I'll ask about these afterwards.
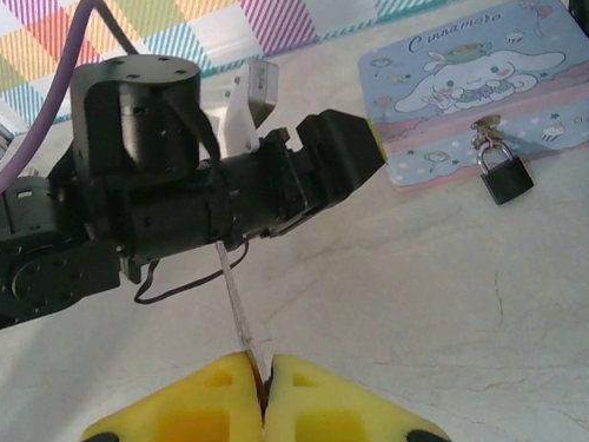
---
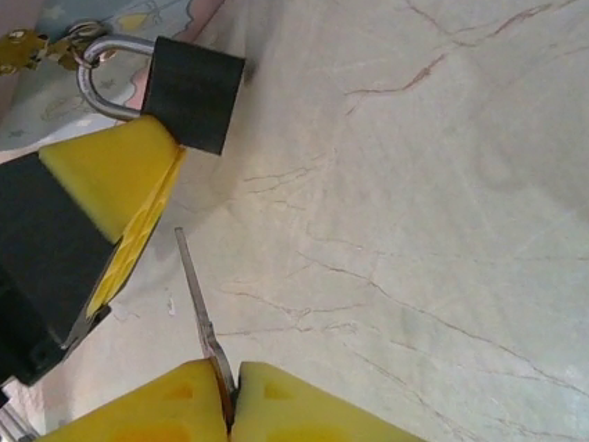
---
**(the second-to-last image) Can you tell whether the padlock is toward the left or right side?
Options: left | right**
right

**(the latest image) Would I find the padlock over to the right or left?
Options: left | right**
left

